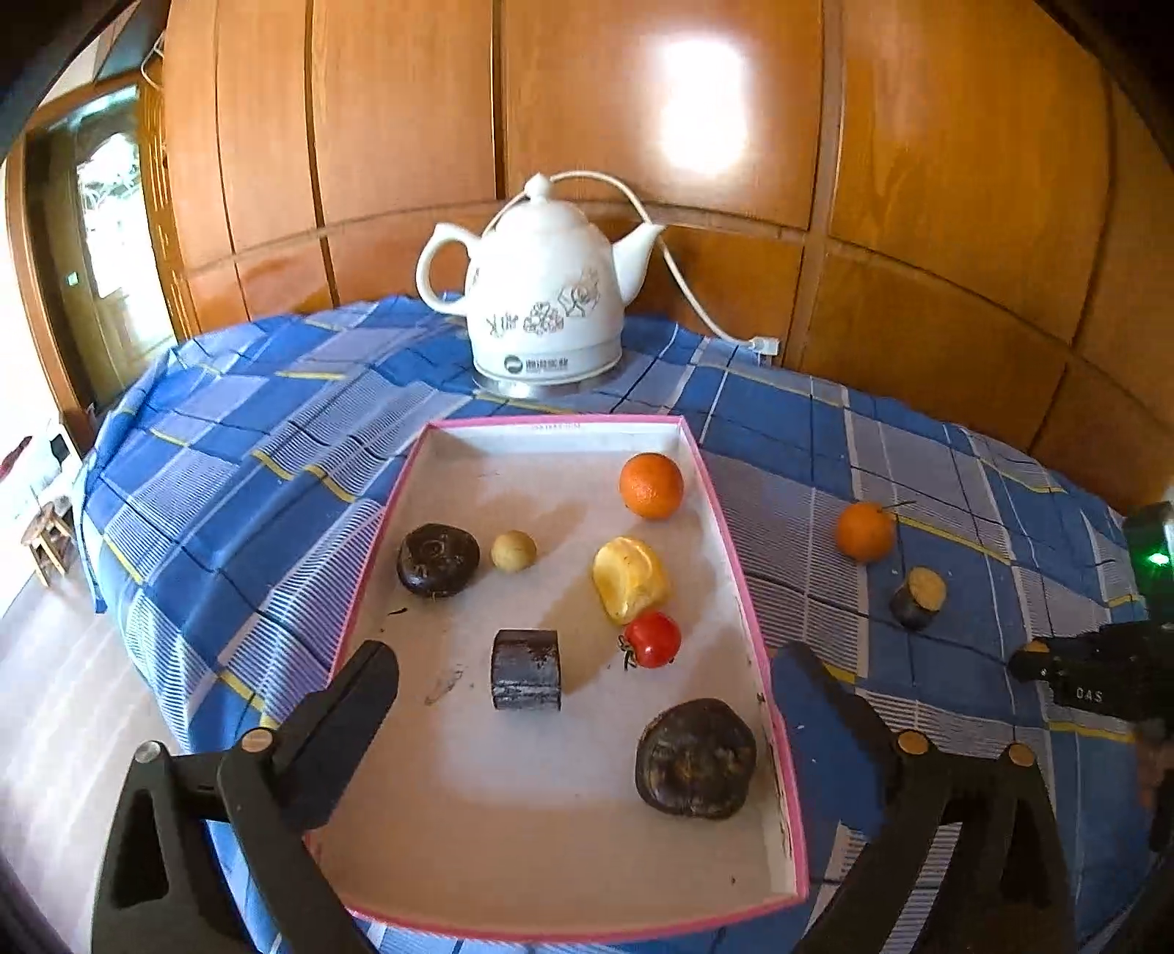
If you slide a card upward over the picture from the bottom, which of the small red tomato at pixel [651, 639] or the white electric kettle disappears later?
Answer: The white electric kettle.
Leaving out the nearer of the white electric kettle and the yellow fruit at pixel [629, 577] to the camera, is the white electric kettle the one left?
Answer: Yes.
